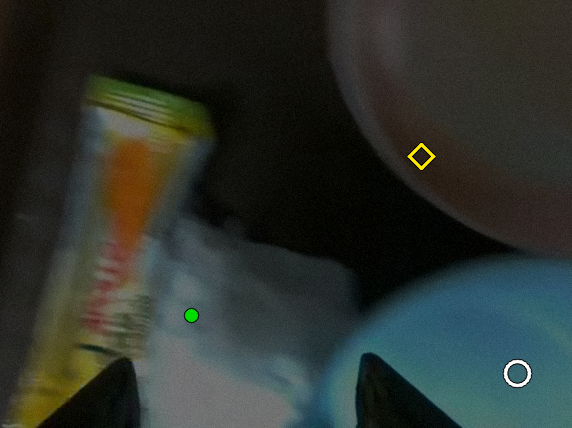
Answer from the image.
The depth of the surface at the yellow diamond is 0.165 metres.
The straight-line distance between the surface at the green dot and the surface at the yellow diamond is 0.093 metres.
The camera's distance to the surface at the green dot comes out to 0.138 metres.
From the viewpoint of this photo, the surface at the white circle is 0.145 metres away.
